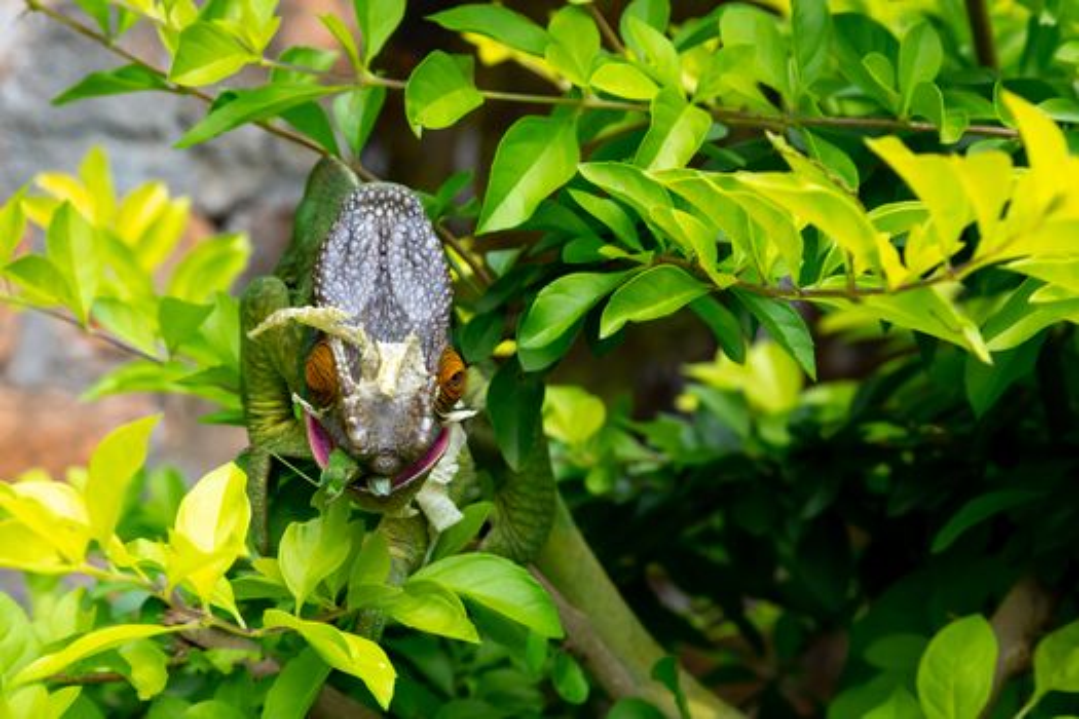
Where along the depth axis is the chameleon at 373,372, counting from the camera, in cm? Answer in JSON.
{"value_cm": 43.0}
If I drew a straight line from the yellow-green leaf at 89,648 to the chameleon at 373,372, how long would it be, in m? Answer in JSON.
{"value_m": 0.071}
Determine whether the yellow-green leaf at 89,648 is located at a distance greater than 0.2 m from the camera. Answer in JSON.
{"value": true}
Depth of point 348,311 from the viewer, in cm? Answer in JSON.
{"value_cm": 44.7}
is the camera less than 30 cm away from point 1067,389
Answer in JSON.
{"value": false}
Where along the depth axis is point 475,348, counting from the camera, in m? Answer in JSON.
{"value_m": 0.484}
